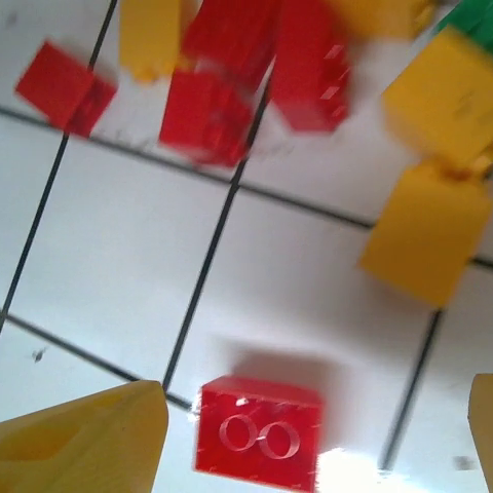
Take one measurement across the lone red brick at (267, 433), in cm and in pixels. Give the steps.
True size ≈ 4.7 cm
Edges: (197, 427), (319, 439)
Size in pixels = √((319 - 197)² + (439 - 427)²) = 123 px
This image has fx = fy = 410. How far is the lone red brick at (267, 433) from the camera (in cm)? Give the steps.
Depth = focal length × true size / size in pixels = 410 × 4.7 / 123 = 15.7 cm
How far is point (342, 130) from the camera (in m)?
0.172
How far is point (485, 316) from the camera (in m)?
0.153
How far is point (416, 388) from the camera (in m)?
0.156
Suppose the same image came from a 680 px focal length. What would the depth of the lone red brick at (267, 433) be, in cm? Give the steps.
Depth = focal length × true size / size in pixels = 680 × 4.7 / 123 = 26.0 cm
